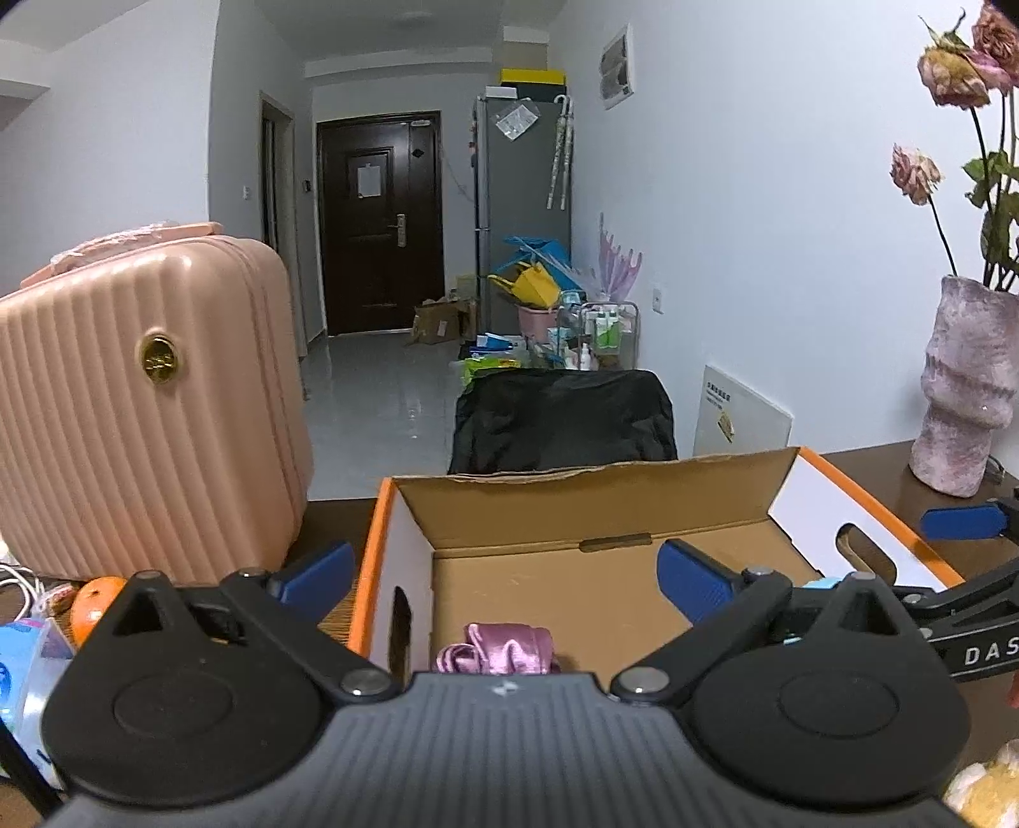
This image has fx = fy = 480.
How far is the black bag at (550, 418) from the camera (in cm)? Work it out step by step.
Real size ≈ 48.9 cm
Endpoints: (456, 424), (672, 411)
Size in the image = √((672 − 456)² + (424 − 411)²) = 216 px
Depth = focal length × real size / size in the image = 480 × 48.9 / 216 = 108.7 cm
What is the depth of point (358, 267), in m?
4.186
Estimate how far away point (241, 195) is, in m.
2.281
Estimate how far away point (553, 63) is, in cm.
251.8
